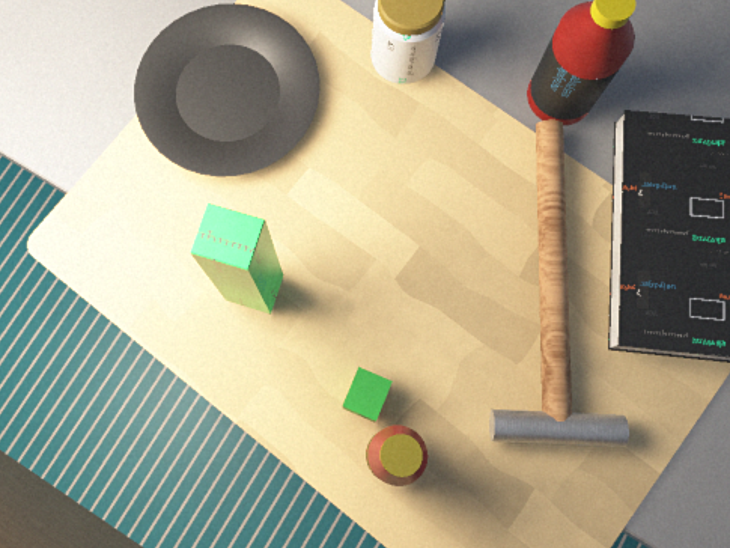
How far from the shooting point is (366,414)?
712 mm

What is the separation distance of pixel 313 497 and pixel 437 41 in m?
0.840

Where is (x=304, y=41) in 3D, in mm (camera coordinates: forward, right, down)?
(804, -58, -224)

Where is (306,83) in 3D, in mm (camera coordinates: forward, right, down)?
(797, -56, -181)

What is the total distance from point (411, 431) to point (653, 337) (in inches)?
9.22

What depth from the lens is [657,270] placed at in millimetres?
749

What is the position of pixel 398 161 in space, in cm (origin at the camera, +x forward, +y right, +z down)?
(79.5, 3.0, -10.6)

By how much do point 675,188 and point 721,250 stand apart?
6.6 centimetres

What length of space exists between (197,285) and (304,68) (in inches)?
9.08

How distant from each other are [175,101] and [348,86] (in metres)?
0.168

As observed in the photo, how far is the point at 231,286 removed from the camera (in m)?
0.674

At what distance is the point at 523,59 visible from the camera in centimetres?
82.2

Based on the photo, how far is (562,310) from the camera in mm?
744

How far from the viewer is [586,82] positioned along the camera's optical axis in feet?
2.344

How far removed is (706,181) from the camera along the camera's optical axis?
2.518ft

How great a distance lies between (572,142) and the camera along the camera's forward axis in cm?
80.5

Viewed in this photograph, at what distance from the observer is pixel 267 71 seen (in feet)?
2.649
